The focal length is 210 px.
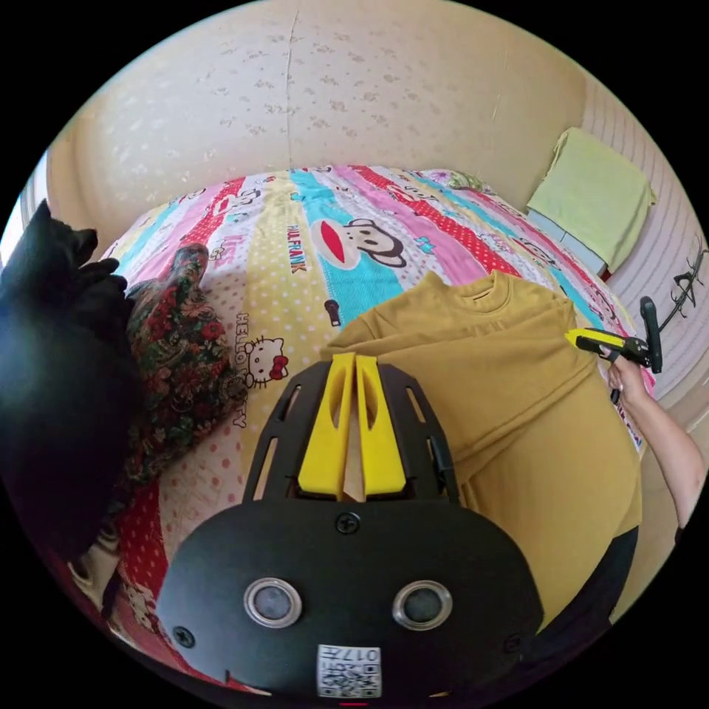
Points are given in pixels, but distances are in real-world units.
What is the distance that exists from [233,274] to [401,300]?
0.276m

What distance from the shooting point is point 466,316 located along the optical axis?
0.954 ft

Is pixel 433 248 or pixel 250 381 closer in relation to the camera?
pixel 250 381

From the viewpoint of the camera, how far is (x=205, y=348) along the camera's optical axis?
0.536ft

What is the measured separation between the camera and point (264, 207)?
0.486 m

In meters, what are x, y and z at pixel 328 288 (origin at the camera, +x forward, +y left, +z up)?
(0.296, 0.042, 0.108)

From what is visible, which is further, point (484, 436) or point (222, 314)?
point (222, 314)

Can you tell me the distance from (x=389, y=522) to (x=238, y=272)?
377 mm

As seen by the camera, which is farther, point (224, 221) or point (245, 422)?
point (224, 221)

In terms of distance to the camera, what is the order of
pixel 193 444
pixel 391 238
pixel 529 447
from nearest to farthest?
pixel 193 444, pixel 529 447, pixel 391 238

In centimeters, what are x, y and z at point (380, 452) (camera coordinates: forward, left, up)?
(7.2, -0.9, -3.3)

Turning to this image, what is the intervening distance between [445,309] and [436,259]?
0.167 m

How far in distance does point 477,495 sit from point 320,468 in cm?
18.4

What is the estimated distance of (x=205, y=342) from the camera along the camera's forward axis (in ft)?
0.546

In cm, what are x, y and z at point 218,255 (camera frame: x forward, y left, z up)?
(31.5, 26.4, 20.1)

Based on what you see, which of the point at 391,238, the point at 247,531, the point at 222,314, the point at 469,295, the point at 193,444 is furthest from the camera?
the point at 391,238

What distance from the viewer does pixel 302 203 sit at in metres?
0.527

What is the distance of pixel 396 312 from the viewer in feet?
0.918

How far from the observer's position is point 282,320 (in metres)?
0.255

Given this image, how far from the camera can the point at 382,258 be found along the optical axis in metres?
0.356

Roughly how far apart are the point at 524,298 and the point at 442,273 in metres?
0.186

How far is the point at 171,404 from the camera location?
0.135 metres

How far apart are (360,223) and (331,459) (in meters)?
0.519
